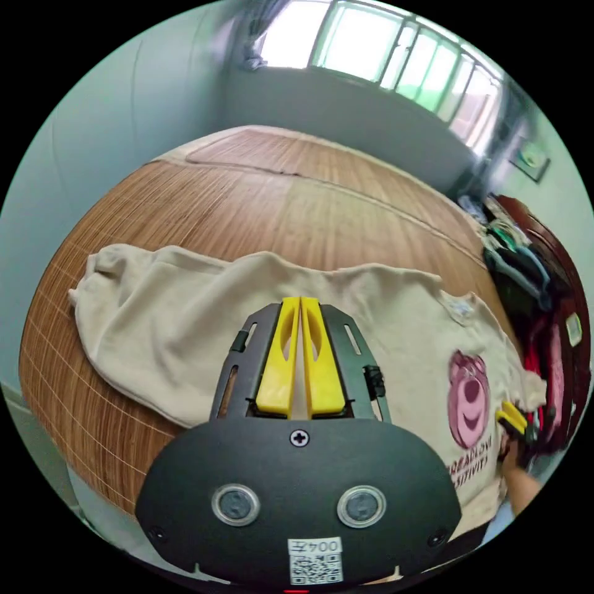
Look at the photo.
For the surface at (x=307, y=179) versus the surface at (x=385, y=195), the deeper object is the surface at (x=385, y=195).
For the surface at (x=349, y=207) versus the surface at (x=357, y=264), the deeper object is the surface at (x=349, y=207).
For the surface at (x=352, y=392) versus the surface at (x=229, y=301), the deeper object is the surface at (x=229, y=301).
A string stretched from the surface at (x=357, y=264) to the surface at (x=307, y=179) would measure 330 millimetres.
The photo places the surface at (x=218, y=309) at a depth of 200 millimetres.
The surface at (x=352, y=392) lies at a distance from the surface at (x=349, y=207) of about 445 millimetres.
